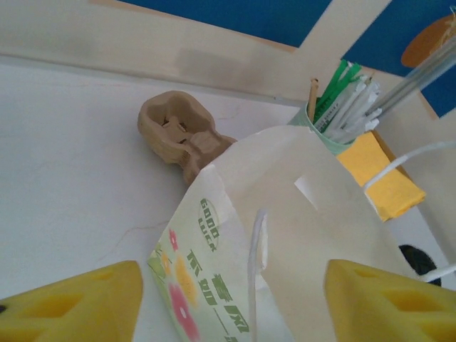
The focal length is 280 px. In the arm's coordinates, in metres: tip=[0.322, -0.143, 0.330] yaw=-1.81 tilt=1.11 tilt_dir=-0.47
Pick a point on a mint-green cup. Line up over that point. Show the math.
Mint-green cup: pixel (301, 117)
Going straight down, the gripper lands at: (123, 341)
Gap right in the image ≈ 0.197 m
Gap up in the image ≈ 0.304 m
Image right, in the arm's axes = (cos(yaw), sin(yaw)) = (cos(-1.81), sin(-1.81)) = (-0.237, -0.972)
Image up, in the arm's axes = (-sin(yaw), cos(yaw)) = (0.972, -0.237)
Move = gap right × image right + gap up × image up = 0.197 × (-0.237, -0.972) + 0.304 × (0.972, -0.237) = (0.249, -0.264) m
Target = tip + move = (0.322, -0.143) + (0.249, -0.264) = (0.571, -0.407) m
Distance to move = √(0.249² + (-0.264)²) = 0.363 m
Lined up already (within 0.02 m)? 0.363 ≥ 0.02, so no
